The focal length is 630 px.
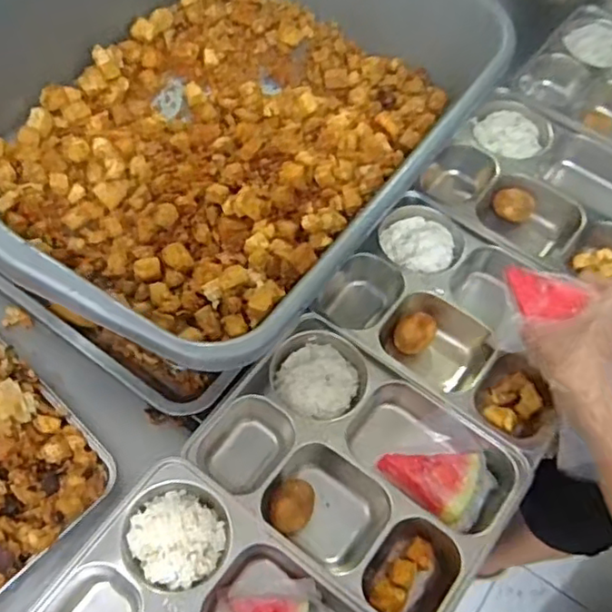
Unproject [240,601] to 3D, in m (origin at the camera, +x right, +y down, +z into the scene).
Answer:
(-0.059, 0.266, 0.538)

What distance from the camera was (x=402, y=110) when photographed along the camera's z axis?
2.559 feet

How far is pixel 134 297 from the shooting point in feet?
2.18

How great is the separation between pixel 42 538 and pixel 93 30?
606mm

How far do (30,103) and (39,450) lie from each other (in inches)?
16.25

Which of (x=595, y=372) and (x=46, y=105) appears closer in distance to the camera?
(x=595, y=372)

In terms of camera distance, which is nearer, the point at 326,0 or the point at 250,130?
the point at 250,130

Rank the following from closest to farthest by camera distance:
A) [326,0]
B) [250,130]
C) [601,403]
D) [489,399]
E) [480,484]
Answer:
[601,403]
[480,484]
[489,399]
[250,130]
[326,0]

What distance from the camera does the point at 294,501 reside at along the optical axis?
22.46 inches

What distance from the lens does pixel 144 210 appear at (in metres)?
0.70

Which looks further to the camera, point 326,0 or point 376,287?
point 326,0

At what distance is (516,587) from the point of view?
1.41 meters

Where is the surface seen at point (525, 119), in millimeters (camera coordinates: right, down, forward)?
(274, -231, 859)

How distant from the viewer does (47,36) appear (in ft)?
2.47

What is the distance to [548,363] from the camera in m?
0.57

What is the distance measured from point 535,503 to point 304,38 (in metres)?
0.81

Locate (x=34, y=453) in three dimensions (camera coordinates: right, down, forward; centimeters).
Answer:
(-26.5, 14.3, 58.1)

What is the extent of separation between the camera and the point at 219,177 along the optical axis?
70.7 centimetres

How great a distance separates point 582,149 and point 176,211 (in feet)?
1.71

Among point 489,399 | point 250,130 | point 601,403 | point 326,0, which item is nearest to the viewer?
point 601,403

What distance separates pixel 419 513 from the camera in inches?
22.79

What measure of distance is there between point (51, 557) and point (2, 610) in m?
0.06
